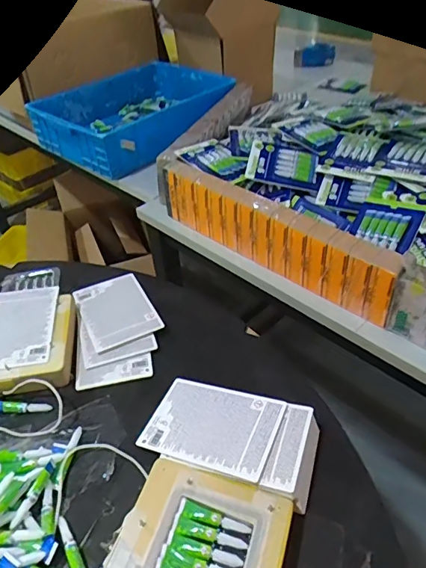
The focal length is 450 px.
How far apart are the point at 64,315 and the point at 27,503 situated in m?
0.298

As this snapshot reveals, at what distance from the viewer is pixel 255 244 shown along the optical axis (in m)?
0.841

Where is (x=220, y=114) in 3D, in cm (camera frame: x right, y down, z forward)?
(2.0, -43.5, 116.3)

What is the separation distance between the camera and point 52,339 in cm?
69.2

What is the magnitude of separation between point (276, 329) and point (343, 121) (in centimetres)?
72.2

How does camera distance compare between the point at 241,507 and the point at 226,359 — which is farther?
the point at 226,359

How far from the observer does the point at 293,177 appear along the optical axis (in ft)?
2.964

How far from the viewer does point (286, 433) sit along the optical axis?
0.556 m

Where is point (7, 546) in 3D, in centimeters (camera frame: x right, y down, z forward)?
(-22.4, 28.6, 49.2)

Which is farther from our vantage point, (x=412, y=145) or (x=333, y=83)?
(x=333, y=83)

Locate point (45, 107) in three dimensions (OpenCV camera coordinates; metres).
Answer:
(-0.470, -0.497, 1.274)

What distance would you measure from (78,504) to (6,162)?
2266 mm

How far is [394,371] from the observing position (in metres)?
0.712

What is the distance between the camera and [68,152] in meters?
1.232

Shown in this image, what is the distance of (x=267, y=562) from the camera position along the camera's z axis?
18.17 inches

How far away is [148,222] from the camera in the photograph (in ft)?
3.358

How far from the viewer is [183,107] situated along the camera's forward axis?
47.02 inches

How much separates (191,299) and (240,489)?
1.143 ft

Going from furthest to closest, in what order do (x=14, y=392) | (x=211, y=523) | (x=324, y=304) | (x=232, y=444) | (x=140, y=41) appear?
(x=140, y=41), (x=324, y=304), (x=14, y=392), (x=232, y=444), (x=211, y=523)

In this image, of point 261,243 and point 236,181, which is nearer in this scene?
point 261,243

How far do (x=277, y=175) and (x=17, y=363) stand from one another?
1.929 ft

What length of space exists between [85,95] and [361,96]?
2.930 ft

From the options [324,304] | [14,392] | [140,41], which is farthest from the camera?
[140,41]
